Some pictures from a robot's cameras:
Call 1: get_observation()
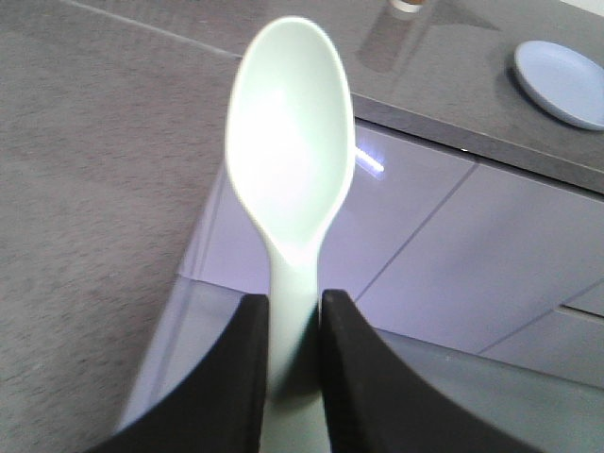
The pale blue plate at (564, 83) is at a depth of 86.2 cm.
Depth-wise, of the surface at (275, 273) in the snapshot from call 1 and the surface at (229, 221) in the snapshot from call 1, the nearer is the surface at (275, 273) in the snapshot from call 1.
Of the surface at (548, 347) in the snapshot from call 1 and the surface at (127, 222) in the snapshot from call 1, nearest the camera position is the surface at (127, 222) in the snapshot from call 1.
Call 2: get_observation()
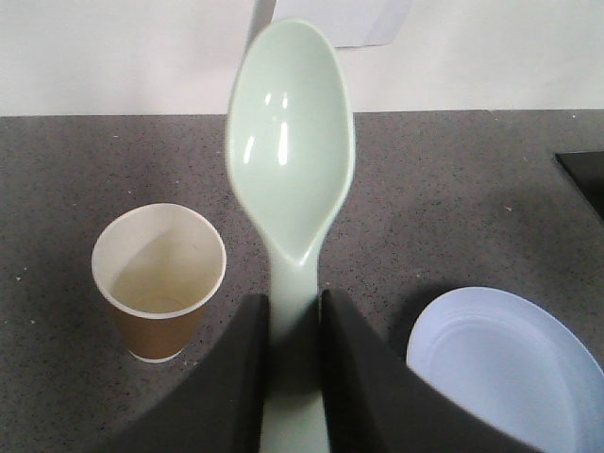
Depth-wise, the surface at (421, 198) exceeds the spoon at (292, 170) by 46.9 cm.
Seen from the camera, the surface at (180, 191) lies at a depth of 51.4 cm.
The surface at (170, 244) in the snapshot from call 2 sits 36.9 cm from the camera.
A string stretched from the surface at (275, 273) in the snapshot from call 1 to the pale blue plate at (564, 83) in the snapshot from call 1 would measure 92.3 cm.
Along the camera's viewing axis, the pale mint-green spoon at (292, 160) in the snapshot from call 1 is 13.8 cm out.
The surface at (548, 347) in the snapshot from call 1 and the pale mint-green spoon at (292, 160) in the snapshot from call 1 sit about 130.9 cm from each other.
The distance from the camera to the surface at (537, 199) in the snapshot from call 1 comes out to 81.1 cm.
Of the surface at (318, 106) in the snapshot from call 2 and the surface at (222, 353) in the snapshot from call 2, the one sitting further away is the surface at (318, 106) in the snapshot from call 2.
